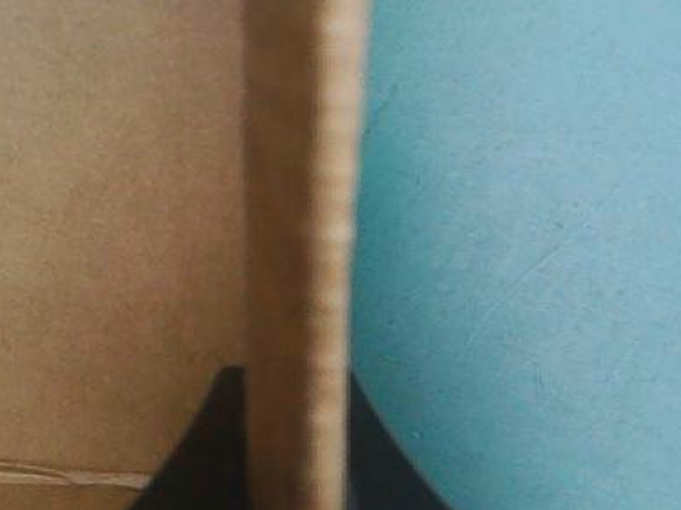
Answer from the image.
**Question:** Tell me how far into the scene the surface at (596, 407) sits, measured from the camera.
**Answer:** around 32.4 cm

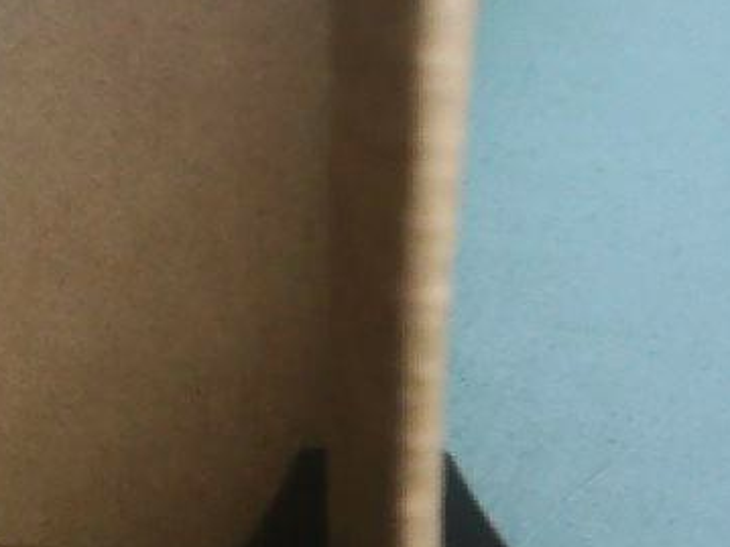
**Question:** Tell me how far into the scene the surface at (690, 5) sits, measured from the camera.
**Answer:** around 37.1 cm

